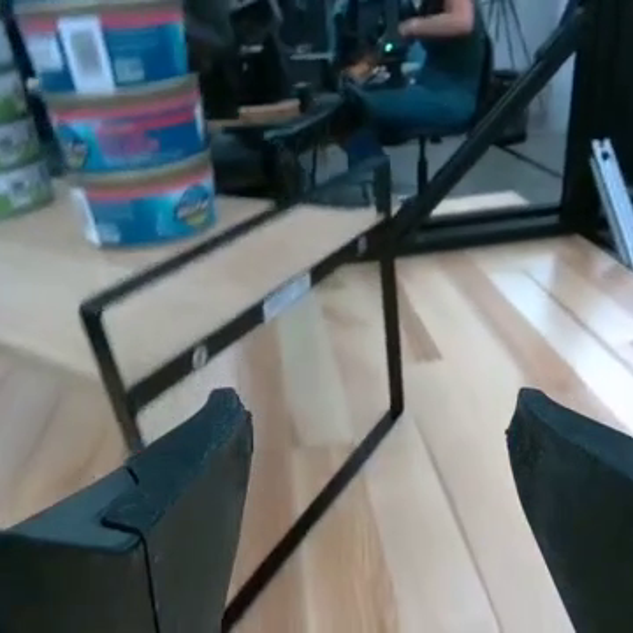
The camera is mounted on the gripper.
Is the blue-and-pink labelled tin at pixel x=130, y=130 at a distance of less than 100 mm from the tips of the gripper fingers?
nope
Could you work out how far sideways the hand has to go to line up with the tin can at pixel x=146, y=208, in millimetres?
left: 110 mm
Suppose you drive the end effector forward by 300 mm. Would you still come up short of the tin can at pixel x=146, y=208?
nope
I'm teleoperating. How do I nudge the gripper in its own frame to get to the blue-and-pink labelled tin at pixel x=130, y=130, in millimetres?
left: 112 mm, up: 48 mm, forward: 215 mm
